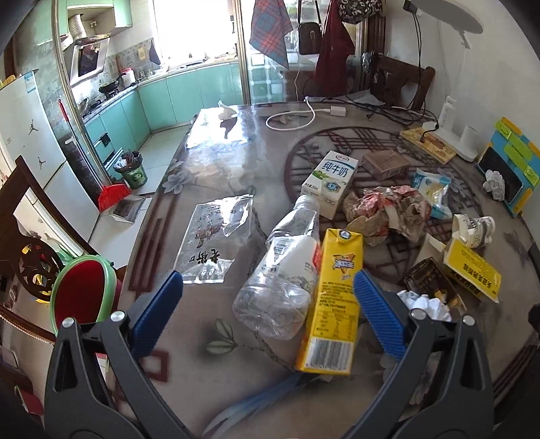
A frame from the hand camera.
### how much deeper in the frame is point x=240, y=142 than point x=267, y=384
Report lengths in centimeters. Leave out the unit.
29.1

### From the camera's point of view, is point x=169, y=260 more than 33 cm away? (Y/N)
N

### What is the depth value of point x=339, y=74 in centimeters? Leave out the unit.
88.0

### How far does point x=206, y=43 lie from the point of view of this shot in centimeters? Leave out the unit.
199.9

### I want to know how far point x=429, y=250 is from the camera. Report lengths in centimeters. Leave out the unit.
20.7

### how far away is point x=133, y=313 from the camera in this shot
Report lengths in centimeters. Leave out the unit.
6.7

